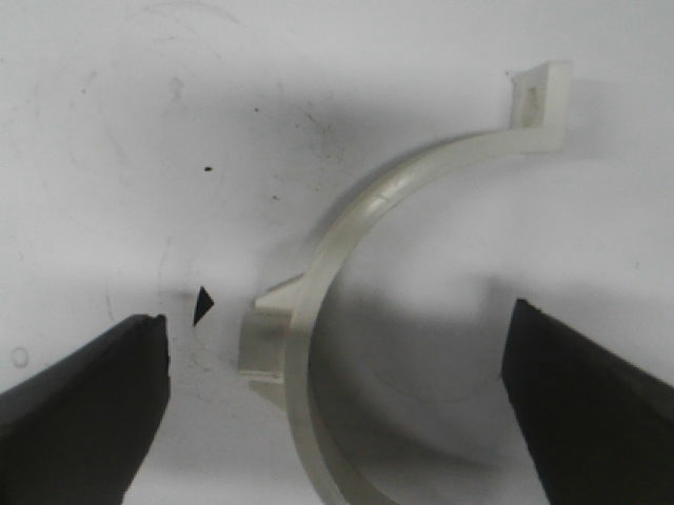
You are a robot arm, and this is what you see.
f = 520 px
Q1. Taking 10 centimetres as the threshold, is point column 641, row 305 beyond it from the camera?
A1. yes

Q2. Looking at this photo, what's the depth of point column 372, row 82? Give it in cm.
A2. around 13.8 centimetres

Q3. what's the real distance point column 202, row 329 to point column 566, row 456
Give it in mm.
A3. around 95 millimetres

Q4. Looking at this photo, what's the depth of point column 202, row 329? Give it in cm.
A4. around 14.3 centimetres

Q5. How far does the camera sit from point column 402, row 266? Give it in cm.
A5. around 14.3 centimetres

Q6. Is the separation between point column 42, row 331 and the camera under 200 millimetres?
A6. yes

